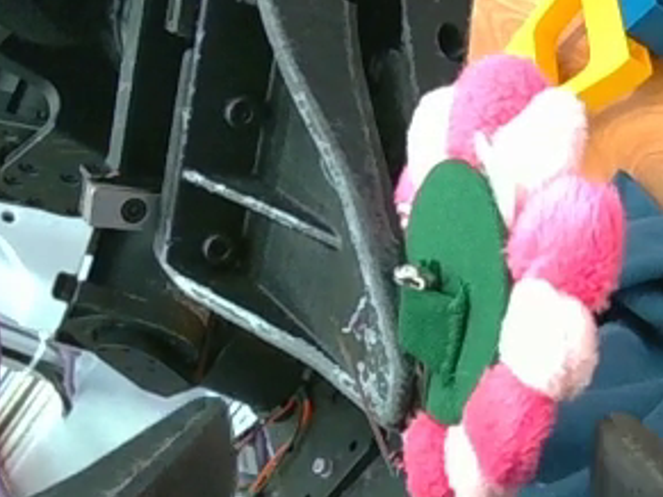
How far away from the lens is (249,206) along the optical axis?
8.12 inches

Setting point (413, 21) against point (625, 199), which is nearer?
point (413, 21)

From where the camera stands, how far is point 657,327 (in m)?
0.243

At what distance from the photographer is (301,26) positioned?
18.6cm

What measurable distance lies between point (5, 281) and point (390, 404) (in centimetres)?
34.4

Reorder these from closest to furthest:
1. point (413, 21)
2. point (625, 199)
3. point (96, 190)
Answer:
point (413, 21)
point (96, 190)
point (625, 199)

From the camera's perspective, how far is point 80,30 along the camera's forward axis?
30.5 cm

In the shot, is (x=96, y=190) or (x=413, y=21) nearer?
(x=413, y=21)

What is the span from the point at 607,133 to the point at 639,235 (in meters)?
0.198

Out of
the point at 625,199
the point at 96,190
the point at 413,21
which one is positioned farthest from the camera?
the point at 625,199

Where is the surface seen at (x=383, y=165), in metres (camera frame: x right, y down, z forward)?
(0.010, -0.015, 0.179)

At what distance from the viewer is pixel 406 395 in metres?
0.162

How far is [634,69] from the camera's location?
42.1 cm

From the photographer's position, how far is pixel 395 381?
164 mm

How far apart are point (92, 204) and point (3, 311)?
10.90 inches

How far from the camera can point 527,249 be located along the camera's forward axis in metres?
0.140

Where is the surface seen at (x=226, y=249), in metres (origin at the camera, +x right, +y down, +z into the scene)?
(-0.022, 0.001, 0.219)

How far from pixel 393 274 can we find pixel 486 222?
0.024 metres

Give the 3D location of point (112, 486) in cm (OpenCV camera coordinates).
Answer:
(-2.3, 2.6, 10.9)

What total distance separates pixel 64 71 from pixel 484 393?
224 mm

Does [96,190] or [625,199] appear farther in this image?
[625,199]

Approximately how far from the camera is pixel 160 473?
0.374 ft

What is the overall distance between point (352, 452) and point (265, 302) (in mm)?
298
